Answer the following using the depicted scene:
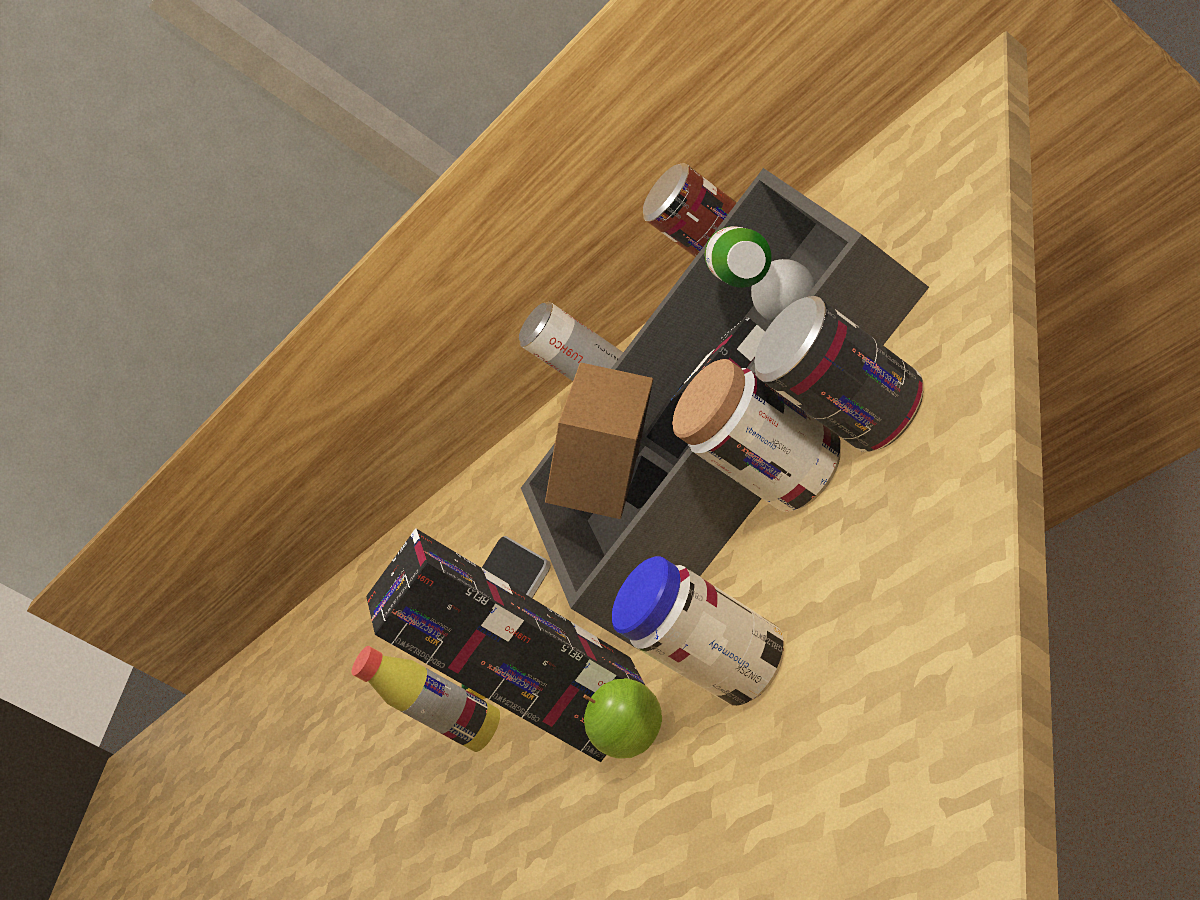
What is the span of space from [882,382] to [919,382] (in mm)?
38

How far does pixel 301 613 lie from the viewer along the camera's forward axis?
2.185 metres

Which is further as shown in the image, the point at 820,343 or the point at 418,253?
the point at 418,253

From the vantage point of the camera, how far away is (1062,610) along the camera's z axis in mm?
2035

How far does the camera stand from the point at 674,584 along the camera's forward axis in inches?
44.23

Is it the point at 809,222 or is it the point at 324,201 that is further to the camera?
the point at 324,201

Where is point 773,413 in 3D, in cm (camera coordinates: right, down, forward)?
(13.1, -2.7, 121.4)

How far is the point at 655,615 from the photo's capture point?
1.116 m

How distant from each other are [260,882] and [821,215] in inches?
38.43

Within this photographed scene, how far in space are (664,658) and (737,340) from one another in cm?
33.0

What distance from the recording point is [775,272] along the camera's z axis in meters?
1.394

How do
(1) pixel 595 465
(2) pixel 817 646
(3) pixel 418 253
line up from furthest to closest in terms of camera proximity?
(3) pixel 418 253, (1) pixel 595 465, (2) pixel 817 646

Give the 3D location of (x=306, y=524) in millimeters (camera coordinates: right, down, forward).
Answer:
(-435, 110, 2387)

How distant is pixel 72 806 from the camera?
8.364 ft

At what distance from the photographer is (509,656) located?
4.095ft

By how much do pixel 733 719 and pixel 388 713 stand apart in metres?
0.650

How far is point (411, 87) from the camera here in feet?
15.418
